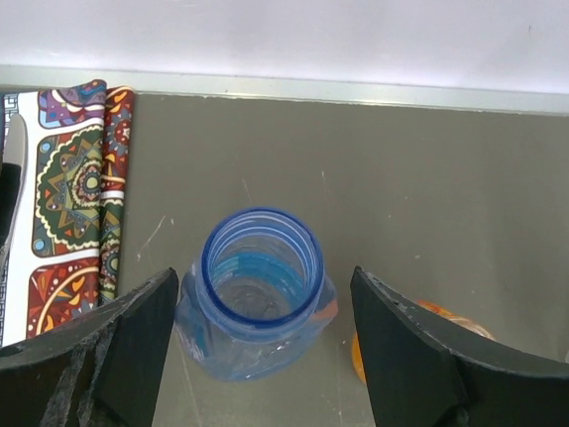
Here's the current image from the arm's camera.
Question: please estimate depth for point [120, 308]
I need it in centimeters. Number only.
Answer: 10.0

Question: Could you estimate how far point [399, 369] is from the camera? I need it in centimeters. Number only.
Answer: 9.5

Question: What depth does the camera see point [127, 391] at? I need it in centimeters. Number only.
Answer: 9.4

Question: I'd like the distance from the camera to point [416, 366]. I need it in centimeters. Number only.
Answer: 8.5

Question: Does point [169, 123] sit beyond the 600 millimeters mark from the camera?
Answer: No

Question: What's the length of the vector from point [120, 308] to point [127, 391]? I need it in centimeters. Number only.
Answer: 2.1

